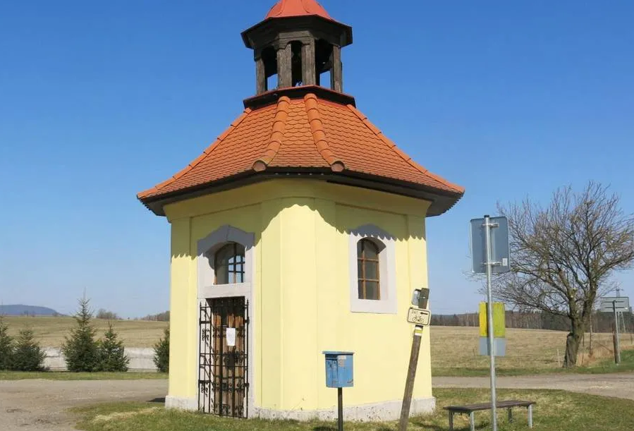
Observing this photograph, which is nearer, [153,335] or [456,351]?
[456,351]

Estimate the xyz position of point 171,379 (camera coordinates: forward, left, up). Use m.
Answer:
(12.72, 2.87, -3.22)

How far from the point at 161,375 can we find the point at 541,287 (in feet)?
54.8

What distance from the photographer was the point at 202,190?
12.1 metres

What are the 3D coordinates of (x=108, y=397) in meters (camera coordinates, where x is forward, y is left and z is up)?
(16.82, 5.42, -4.74)

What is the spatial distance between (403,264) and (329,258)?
78.1 inches

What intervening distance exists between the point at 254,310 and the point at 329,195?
244 centimetres

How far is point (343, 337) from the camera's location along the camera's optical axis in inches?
449

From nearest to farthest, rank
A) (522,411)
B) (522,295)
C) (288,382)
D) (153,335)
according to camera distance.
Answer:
(288,382) → (522,411) → (522,295) → (153,335)

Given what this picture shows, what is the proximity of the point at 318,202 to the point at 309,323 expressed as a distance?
2.09 metres

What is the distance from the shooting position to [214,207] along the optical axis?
1249 cm

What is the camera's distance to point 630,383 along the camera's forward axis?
64.6 ft

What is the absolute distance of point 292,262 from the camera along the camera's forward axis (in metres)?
11.0

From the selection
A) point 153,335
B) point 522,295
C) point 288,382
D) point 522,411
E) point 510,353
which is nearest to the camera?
point 288,382

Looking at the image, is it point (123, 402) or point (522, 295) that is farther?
point (522, 295)

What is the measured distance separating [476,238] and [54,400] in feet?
39.5

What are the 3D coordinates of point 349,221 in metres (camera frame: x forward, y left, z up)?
(11.94, -0.58, -0.11)

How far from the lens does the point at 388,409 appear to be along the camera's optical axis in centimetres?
1184

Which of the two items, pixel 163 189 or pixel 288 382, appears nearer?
pixel 288 382

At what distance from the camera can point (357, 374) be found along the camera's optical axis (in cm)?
1154

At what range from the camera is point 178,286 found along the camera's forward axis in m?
13.0

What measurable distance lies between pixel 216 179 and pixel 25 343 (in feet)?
74.0

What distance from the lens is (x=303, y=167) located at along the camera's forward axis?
10.9 meters
